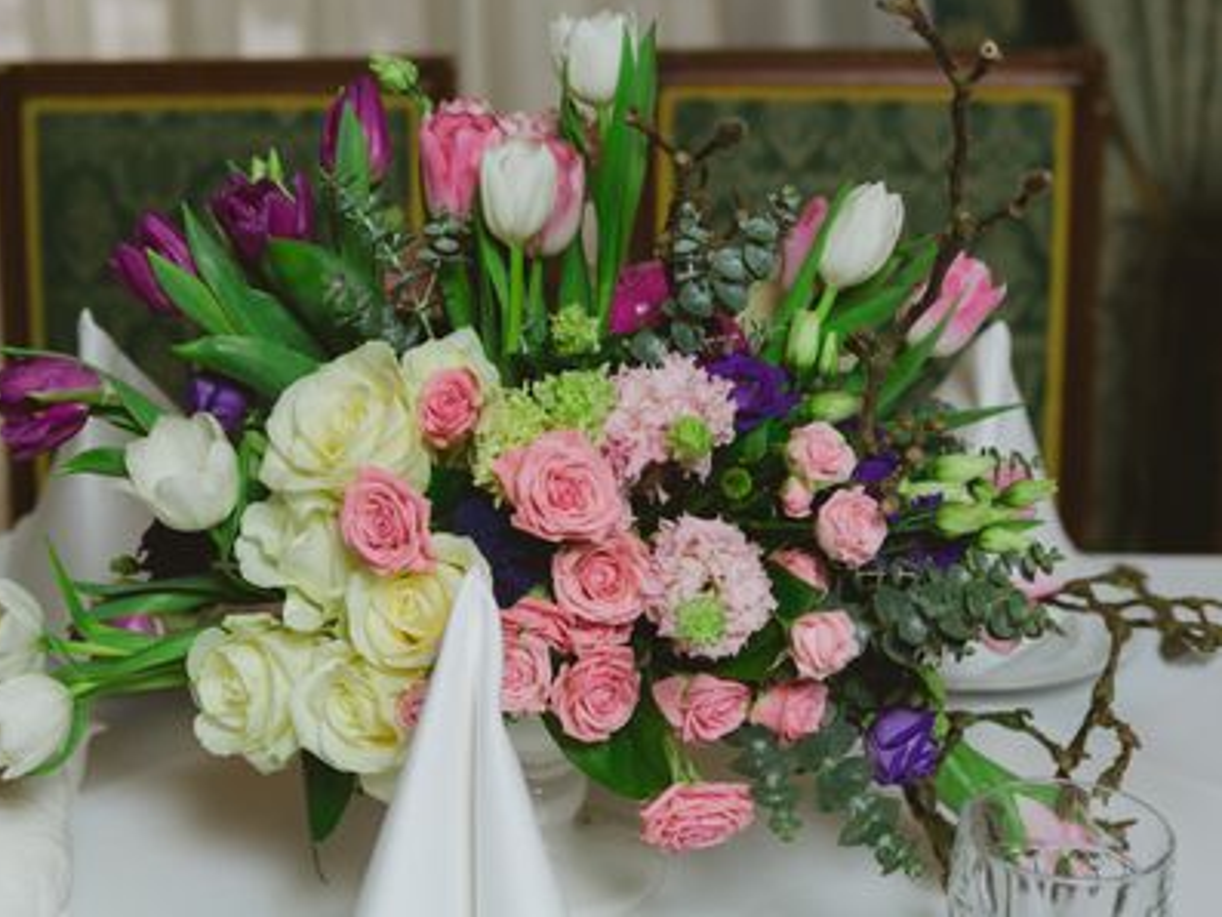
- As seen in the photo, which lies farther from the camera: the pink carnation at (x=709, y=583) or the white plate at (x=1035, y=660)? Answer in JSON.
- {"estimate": "white plate"}
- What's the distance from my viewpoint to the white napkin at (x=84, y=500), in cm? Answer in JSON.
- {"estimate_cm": 230}
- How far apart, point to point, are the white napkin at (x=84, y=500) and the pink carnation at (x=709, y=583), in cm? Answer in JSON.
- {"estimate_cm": 57}
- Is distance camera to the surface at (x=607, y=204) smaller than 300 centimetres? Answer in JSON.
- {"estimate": true}
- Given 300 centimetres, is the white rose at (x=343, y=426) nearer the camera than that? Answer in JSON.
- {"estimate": true}
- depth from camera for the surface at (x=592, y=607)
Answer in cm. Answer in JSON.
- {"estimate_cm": 186}
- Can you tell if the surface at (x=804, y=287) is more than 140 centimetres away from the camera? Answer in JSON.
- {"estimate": true}
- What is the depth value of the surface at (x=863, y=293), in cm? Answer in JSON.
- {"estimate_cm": 201}
